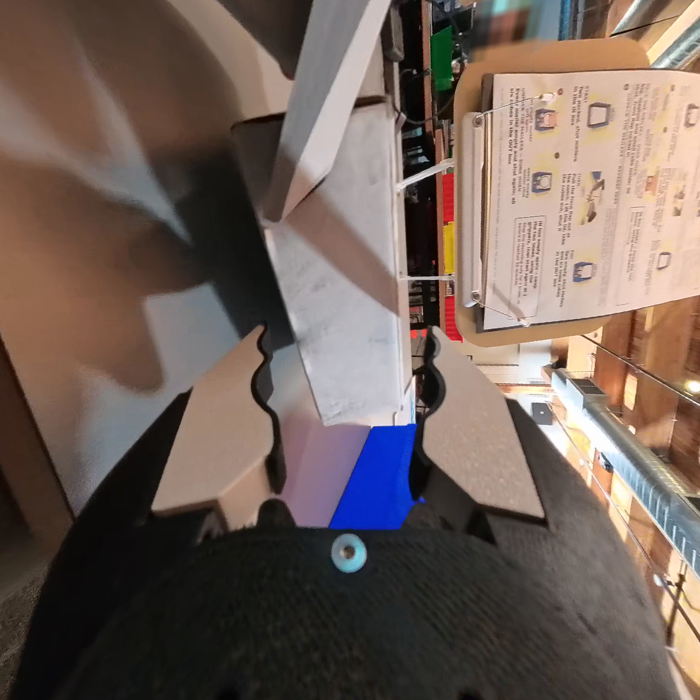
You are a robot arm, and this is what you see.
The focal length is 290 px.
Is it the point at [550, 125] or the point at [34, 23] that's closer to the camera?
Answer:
The point at [34, 23] is in front.
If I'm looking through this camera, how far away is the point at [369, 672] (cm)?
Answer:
Estimated at 3.8cm.
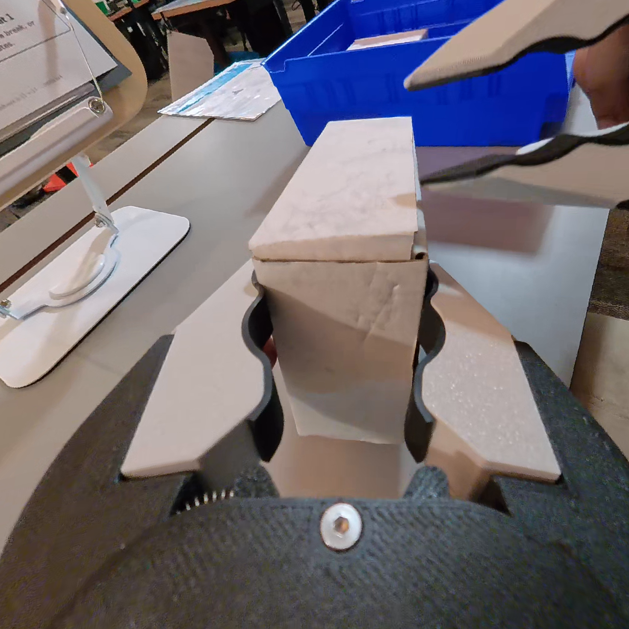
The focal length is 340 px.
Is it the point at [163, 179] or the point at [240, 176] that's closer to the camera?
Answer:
The point at [240, 176] is in front.
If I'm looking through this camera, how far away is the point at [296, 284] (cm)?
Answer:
Estimated at 10.8cm.
